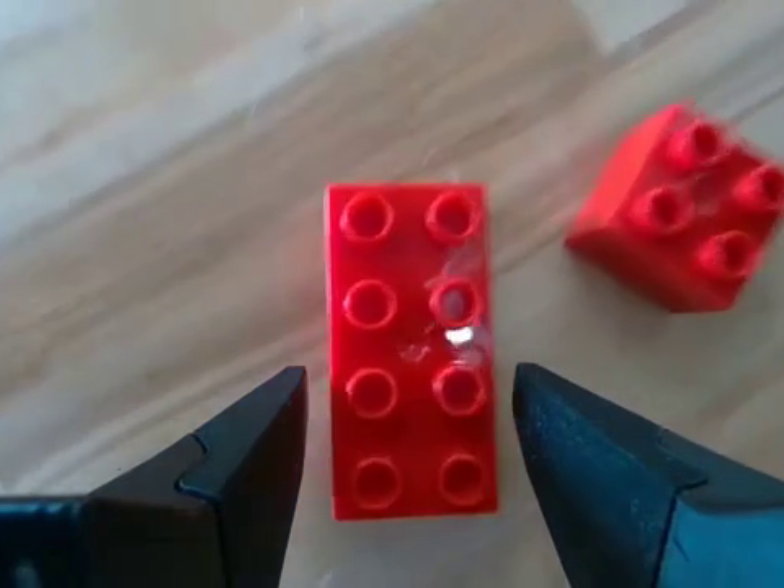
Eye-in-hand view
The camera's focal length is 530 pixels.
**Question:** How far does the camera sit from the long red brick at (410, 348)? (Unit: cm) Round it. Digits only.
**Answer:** 10

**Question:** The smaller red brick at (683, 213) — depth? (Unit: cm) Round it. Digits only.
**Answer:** 11

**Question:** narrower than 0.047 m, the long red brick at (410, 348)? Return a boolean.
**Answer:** true

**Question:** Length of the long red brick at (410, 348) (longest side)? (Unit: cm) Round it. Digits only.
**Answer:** 6

